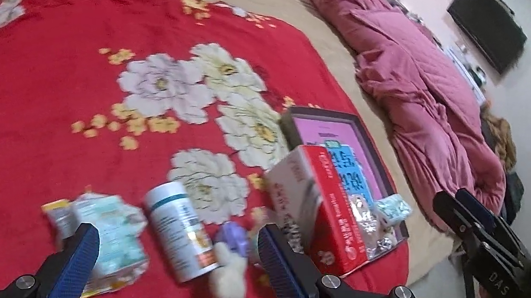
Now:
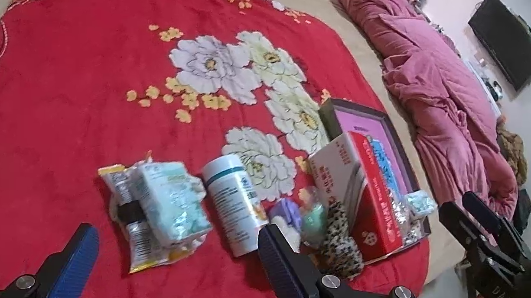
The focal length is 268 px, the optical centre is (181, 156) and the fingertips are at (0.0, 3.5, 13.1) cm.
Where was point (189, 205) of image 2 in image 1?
[120, 239]
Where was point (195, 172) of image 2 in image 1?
[136, 201]
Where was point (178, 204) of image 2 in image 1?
[108, 239]
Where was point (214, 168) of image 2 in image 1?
[154, 196]
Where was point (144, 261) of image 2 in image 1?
[87, 290]
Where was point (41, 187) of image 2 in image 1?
out of view
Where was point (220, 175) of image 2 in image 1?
[160, 204]
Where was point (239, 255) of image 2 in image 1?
[183, 281]
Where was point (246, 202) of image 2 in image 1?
[186, 230]
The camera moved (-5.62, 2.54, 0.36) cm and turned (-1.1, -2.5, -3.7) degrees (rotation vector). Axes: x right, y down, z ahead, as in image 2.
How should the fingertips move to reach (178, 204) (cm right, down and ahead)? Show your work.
In image 1: (108, 239)
Lens distortion: too large to triangulate
Depth by eye ≈ 22.5 cm
Right of the camera = (x − centre x) × depth / focal length = (178 − 181) × 22.5 / 268 = -0.3 cm
Down from the camera = (y − centre y) × depth / focal length = (204 − 156) × 22.5 / 268 = 4.0 cm
Offset = (right, down, depth) − fingertips = (-0.3, 4.0, 22.5) − (0.0, 3.5, 13.1) = (-0.3, 0.5, 9.4) cm
Would closing now pinch that exact spot? no
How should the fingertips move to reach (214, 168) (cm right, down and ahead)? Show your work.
In image 1: (154, 196)
Lens distortion: small
Corrected for the turn = (154, 196) rotated by (1.1, 2.5, 3.7) degrees = (163, 189)
Shift in x = 163 − 214 = -51 px
Pixels from centre = 163 − 181 = -18 px
Depth = (focal length × move right − pixels from centre × move ahead) / shift = (268 × (-5.62) − (-18) × 0.36) / (-51) = (-1506.16 − (-6.48)) / (-51) = -1499.68 / (-51) = 29.4 cm
Right of the camera = (x − centre x) × depth / focal length = (214 − 181) × 29.4 / 268 = 3.6 cm
Down from the camera = (y − centre y) × depth / focal length = (168 − 156) × 29.4 / 268 = 1.3 cm
Offset = (right, down, depth) − fingertips = (3.6, 1.3, 29.4) − (0.0, 3.5, 13.1) = (3.6, -2.2, 16.3) cm
Would closing now pinch that exact spot? no
